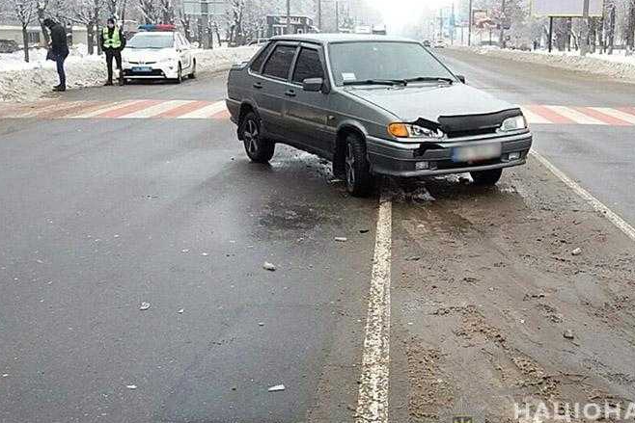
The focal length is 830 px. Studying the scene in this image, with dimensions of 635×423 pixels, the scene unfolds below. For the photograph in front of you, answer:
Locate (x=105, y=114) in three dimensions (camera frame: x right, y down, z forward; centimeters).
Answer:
(-423, -195, 1688)

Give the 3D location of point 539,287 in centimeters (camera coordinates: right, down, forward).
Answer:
(148, 51, 551)

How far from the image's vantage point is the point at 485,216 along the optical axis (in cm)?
759

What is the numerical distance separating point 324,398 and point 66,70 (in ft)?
78.1

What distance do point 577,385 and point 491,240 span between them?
2.84 meters

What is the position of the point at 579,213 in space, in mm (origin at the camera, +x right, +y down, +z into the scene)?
(2421, 18, 7608)

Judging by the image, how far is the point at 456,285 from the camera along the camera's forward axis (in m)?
5.59

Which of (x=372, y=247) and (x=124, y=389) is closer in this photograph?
(x=124, y=389)

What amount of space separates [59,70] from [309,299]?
19.1 metres

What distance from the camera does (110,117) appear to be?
53.5ft

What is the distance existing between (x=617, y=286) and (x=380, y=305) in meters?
1.64

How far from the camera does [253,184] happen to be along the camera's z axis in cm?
928

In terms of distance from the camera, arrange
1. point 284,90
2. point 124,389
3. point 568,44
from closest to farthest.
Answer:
point 124,389, point 284,90, point 568,44

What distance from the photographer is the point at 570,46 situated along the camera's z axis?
7105cm

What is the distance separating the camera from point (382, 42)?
9632mm

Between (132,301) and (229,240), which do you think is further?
(229,240)

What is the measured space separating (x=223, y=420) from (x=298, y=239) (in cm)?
322

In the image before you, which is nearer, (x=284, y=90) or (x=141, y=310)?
(x=141, y=310)

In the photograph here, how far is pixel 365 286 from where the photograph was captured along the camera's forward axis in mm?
5589

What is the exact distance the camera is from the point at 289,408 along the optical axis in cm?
385

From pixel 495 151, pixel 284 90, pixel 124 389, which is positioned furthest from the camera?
pixel 284 90

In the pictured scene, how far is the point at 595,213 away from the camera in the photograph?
7.59 m

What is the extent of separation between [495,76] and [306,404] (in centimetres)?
2970
